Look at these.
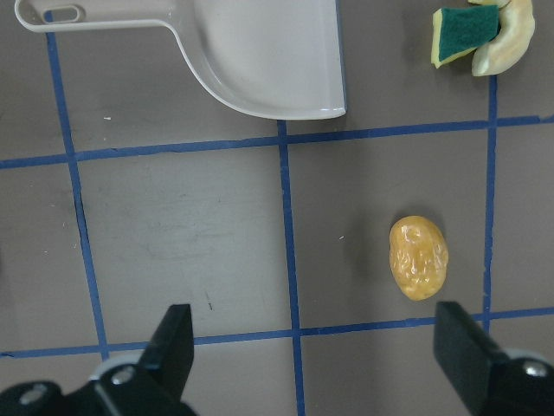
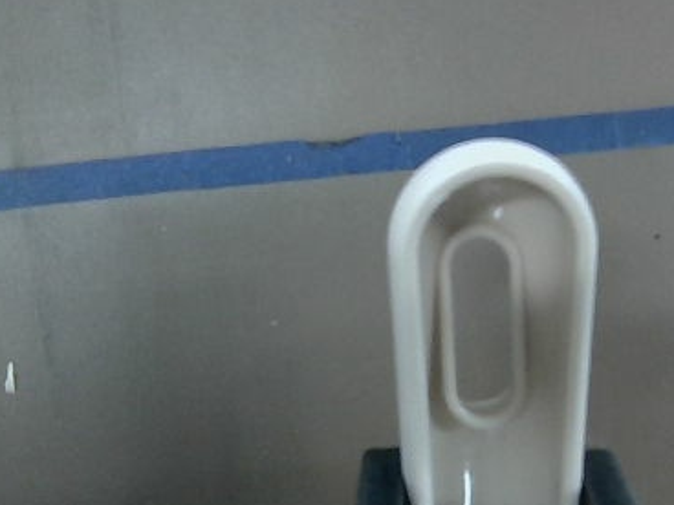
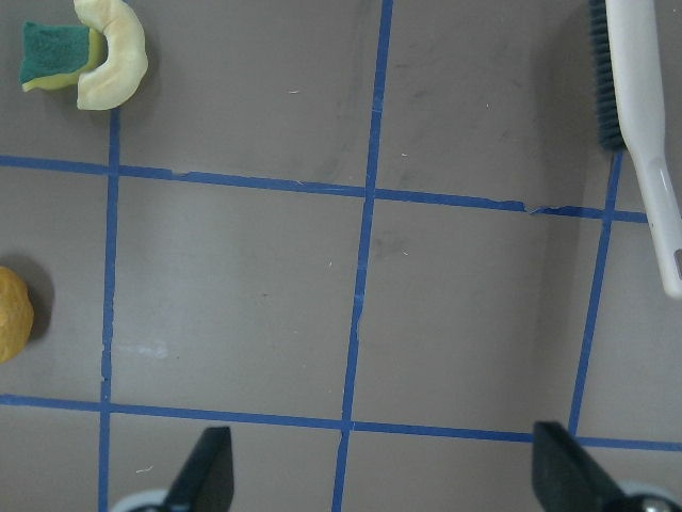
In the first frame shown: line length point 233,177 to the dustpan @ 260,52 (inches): 5.5
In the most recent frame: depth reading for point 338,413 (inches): 20.1
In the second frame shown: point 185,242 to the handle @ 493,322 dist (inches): 3.2
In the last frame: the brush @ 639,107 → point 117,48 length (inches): 17.8
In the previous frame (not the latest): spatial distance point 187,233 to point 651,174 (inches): 4.8
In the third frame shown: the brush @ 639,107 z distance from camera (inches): 16.5
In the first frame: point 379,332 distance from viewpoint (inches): 19.9
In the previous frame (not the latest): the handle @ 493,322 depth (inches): 8.6
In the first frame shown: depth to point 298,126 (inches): 17.9
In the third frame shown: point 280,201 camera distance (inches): 18.7
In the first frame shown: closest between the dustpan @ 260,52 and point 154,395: point 154,395
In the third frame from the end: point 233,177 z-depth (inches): 18.2
